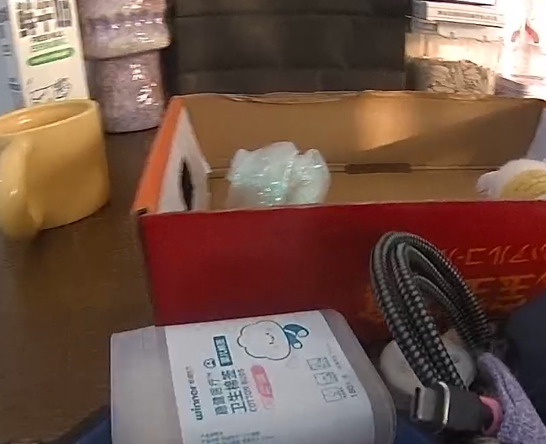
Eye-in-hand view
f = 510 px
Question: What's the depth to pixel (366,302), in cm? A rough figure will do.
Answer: 21

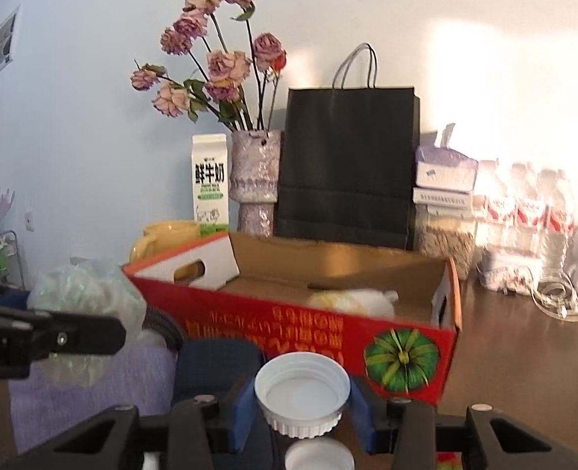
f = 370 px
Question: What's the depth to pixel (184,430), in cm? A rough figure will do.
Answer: 7

